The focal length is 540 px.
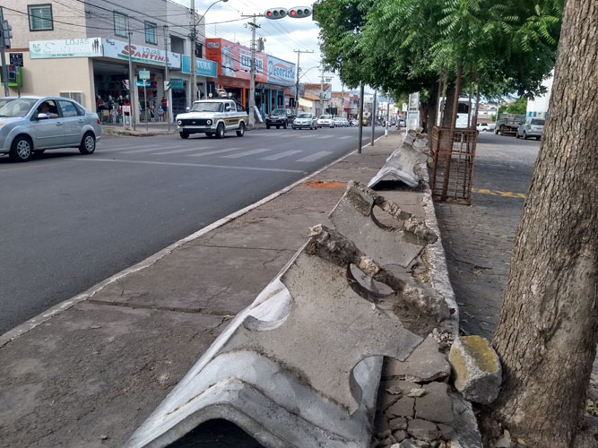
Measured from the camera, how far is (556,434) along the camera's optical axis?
2516 mm

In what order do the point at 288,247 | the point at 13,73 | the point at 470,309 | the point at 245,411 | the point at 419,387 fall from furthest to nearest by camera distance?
the point at 13,73 > the point at 288,247 > the point at 470,309 > the point at 419,387 > the point at 245,411

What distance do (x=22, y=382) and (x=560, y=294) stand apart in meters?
2.85

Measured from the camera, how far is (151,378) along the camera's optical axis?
10.1 ft

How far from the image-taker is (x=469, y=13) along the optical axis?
6454mm

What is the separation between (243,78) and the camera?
5373 centimetres

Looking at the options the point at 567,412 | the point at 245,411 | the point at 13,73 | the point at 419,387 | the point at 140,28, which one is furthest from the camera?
the point at 140,28

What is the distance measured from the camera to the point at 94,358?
3265mm

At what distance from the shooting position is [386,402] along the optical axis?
283 centimetres

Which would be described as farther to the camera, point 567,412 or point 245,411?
point 567,412

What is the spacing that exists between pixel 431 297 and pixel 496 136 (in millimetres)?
42449

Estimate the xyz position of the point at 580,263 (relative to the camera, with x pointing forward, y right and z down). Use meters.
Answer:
(2.39, 1.24, 0.18)

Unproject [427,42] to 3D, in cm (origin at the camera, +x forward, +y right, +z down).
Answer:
(835, 199, -282)

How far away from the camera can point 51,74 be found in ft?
111

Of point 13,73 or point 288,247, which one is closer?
point 288,247

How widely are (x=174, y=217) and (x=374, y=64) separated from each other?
33.3 ft

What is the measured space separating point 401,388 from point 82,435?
1668 mm

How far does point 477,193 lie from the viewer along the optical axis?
10.7m

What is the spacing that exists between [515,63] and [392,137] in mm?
22688

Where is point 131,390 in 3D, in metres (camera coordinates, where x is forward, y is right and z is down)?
(2.93, -0.93, 0.92)

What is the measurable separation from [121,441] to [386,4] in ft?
21.5

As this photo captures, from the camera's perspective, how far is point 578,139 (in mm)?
2339

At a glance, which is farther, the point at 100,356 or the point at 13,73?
the point at 13,73
